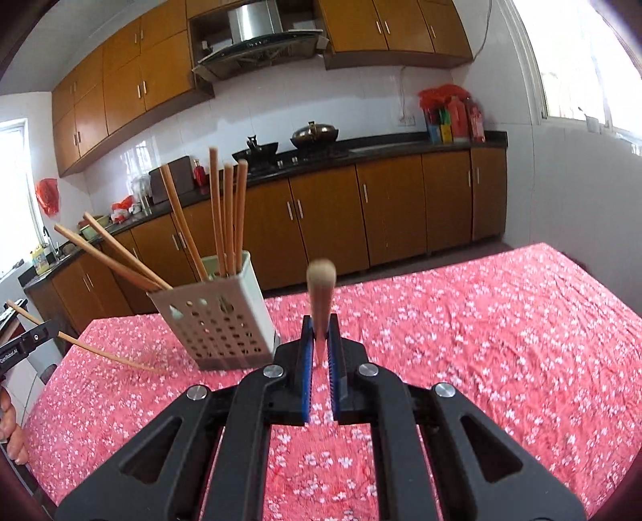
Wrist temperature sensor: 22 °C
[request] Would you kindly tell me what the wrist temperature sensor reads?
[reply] The wrist temperature sensor reads 22 °C.
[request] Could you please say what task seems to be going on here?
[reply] Grippers appear to be picking up wooden sticks or utensils and placing them into or taking them from a perforated holder.
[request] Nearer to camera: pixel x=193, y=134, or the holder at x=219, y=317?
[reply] the holder at x=219, y=317
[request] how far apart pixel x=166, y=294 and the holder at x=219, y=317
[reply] 0.07 m
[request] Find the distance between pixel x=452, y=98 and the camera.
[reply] 1.33 m
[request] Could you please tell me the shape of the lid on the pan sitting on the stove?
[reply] Round and domed
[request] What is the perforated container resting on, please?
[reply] The pink floral tablecloth
